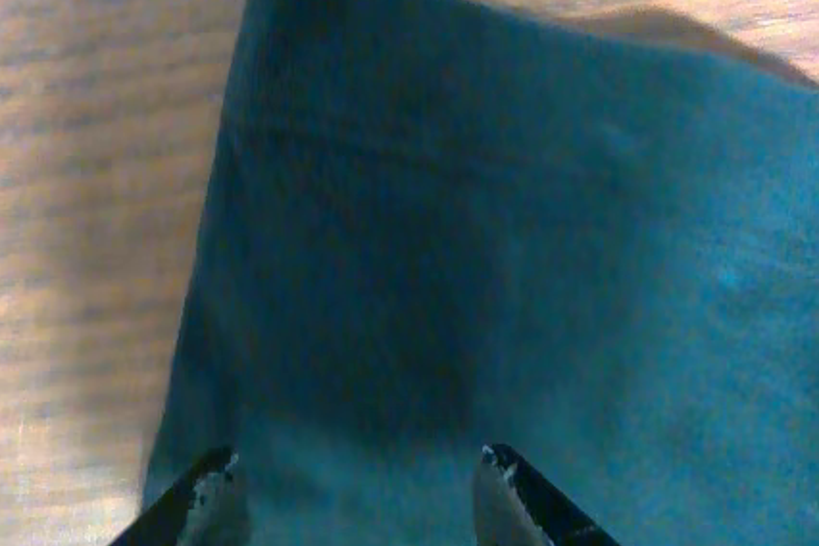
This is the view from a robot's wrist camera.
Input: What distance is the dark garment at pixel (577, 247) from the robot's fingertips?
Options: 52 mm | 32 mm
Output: 52 mm
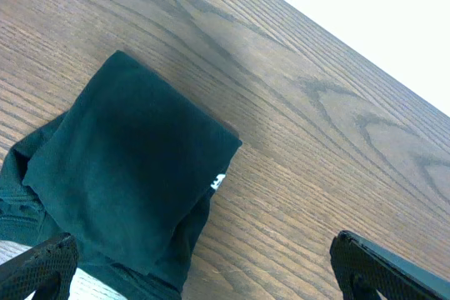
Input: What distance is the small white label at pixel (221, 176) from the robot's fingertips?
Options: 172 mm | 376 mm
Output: 172 mm
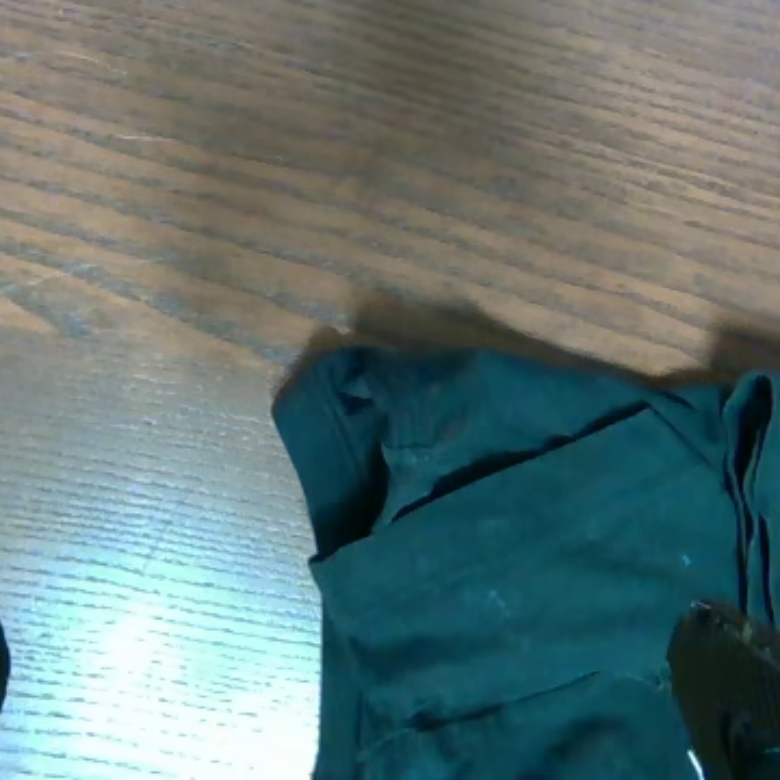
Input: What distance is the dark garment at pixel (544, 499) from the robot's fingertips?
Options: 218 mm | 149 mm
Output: 149 mm
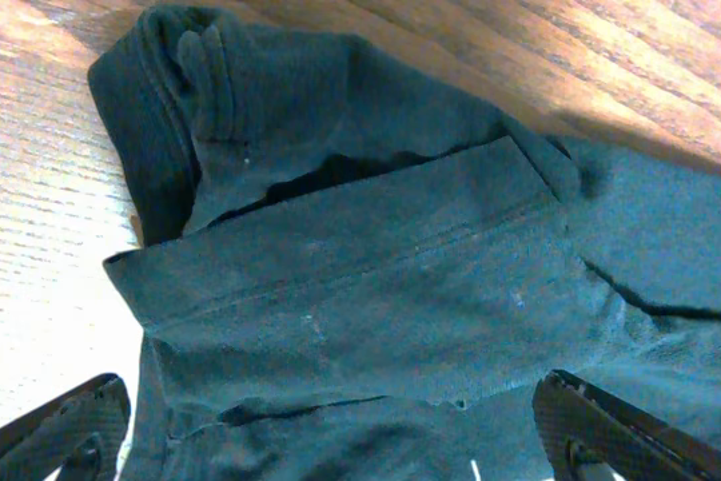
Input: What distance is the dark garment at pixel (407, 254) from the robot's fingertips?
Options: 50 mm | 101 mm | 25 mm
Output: 50 mm
